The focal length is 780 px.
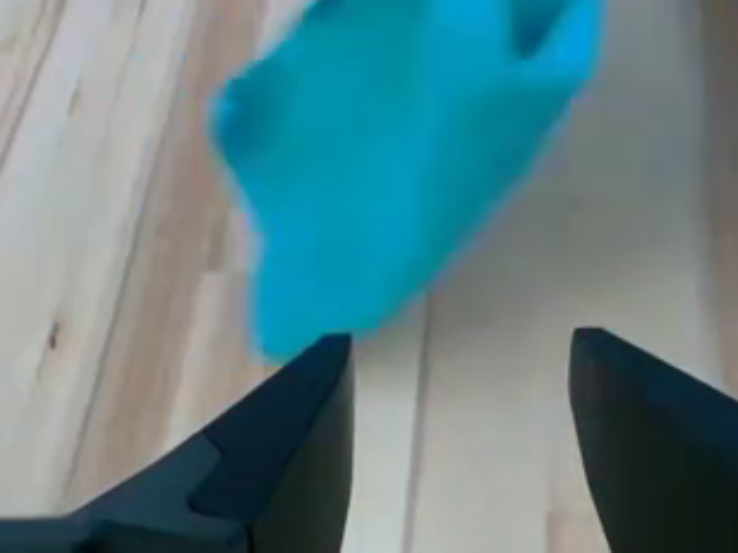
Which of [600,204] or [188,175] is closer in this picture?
[600,204]

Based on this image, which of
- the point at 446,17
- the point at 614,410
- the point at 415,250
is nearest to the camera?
the point at 614,410

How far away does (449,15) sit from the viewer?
0.594 feet

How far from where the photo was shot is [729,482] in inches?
2.56

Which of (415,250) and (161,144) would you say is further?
(161,144)

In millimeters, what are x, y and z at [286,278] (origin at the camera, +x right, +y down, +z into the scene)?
(-29, 1, 277)

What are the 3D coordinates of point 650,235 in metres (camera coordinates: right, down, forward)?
(0.096, -0.014, 0.262)

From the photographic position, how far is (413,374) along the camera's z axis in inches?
10.36

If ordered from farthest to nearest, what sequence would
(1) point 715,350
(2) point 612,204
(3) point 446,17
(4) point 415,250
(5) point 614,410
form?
(2) point 612,204 > (1) point 715,350 > (4) point 415,250 > (3) point 446,17 > (5) point 614,410

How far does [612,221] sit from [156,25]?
0.23 m

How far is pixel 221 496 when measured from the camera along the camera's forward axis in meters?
0.06

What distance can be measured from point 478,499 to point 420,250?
0.08 meters

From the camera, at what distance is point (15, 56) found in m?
0.38

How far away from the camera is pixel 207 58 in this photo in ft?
1.13

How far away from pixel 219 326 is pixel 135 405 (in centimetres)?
4.1

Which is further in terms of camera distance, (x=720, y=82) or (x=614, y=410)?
(x=720, y=82)

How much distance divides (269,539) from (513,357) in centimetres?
20.1

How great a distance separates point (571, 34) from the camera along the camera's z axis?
0.17 m

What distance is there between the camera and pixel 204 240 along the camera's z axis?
305 millimetres

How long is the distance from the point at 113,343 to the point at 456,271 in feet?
0.43

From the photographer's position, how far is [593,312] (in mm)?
256

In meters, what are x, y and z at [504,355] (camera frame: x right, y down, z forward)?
(0.045, 0.026, 0.258)

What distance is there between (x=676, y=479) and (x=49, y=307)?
28.3cm
